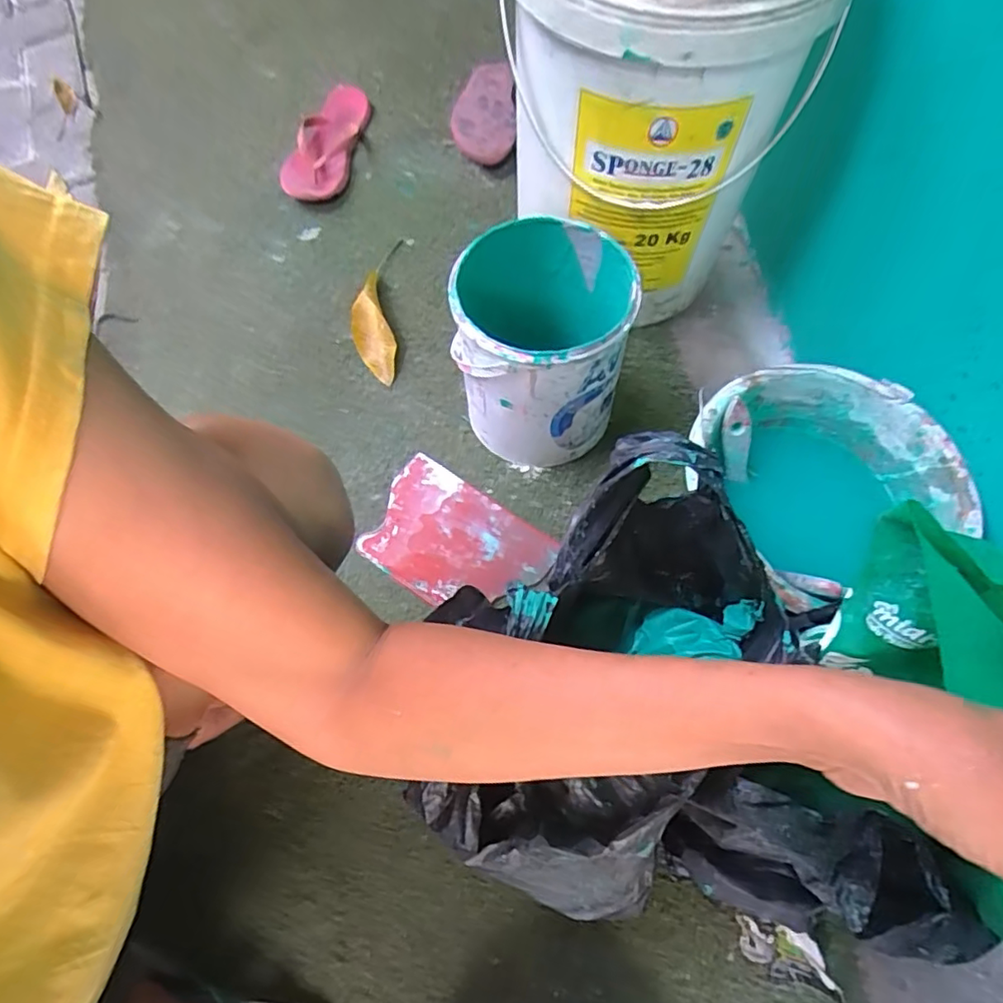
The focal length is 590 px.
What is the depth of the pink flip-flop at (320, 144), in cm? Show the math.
Endpoints: (352, 85), (303, 202)
Actual span ≈ 19.3 cm
Span in the image = √((352 − 303)² + (202 − 85)²) = 127 px
Distance from the camera = focal length × actual span ÷ span in the image = 590 × 19.3 ÷ 127 = 89.7 cm
